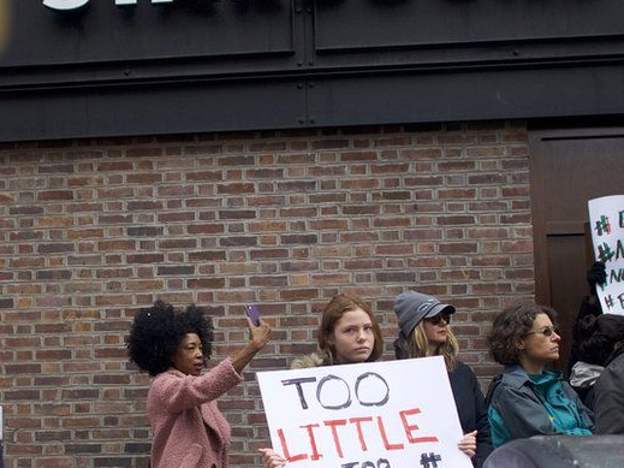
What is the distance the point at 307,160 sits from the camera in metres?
5.94

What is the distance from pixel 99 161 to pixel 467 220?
2.31 m

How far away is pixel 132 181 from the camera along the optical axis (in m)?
6.03

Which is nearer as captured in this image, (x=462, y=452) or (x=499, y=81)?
(x=462, y=452)

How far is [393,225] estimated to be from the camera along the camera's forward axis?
5809mm

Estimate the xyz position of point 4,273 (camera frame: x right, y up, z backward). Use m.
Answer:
(-1.91, -0.25, -6.05)

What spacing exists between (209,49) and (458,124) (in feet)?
5.31

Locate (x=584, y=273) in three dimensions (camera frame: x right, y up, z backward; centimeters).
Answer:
(164, -24, -575)

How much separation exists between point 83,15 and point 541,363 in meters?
3.62

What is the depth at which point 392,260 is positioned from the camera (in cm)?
578

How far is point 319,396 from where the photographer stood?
13.8ft

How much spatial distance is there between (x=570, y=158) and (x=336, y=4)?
1737mm

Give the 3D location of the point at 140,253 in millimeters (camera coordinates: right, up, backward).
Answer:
(-1052, -118, -5944)

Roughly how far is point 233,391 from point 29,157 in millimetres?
1995

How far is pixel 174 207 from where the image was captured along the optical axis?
5.96 metres

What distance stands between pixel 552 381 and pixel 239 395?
2.00 meters

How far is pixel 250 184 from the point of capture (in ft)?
19.4

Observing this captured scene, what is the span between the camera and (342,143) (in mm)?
5944

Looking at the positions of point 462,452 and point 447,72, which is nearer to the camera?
point 462,452

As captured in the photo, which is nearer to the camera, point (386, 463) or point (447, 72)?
point (386, 463)

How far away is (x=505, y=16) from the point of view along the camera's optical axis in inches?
233
